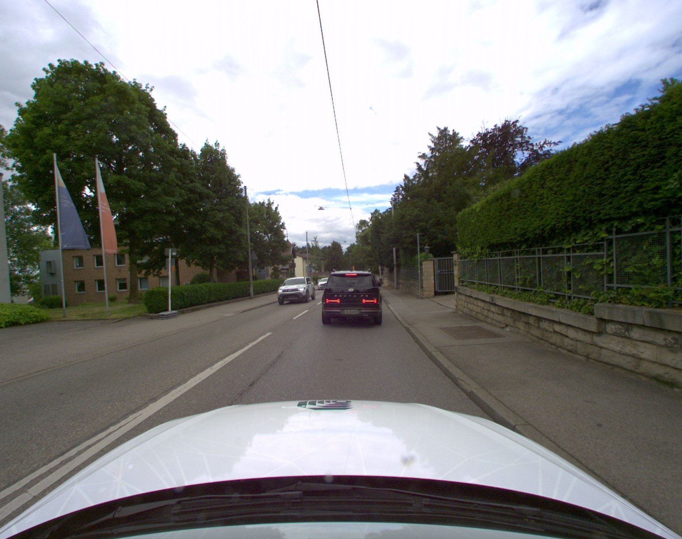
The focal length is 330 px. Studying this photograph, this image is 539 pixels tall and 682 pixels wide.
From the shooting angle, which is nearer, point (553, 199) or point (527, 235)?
point (553, 199)

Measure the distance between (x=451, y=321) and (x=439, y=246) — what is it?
11379 mm

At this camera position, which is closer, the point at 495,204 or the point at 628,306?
the point at 628,306

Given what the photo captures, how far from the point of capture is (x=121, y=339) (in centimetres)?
959

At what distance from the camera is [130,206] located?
58.2ft

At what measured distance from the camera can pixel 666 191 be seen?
377 cm

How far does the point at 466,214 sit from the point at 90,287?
4466cm

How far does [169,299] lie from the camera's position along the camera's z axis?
47.5ft

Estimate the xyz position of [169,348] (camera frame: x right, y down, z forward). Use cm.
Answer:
(-407, 185, 749)

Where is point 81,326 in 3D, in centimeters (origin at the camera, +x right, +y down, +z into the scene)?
(-1009, 220, 1208)

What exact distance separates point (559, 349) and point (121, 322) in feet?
48.5

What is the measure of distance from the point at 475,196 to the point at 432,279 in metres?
5.68

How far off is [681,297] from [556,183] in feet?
7.73

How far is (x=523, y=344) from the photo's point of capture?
6271mm

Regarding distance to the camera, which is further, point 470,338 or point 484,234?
point 484,234

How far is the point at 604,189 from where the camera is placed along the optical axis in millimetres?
4594

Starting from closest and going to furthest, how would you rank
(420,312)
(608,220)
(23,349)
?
1. (608,220)
2. (23,349)
3. (420,312)

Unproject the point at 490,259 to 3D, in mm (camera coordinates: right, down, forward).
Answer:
(3790, -252, 8754)

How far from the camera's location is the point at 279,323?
1076 centimetres

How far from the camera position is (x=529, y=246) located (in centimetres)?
706

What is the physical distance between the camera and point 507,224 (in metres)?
7.28

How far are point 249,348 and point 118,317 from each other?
1056 cm

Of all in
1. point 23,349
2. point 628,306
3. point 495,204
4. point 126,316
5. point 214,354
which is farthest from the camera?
point 126,316
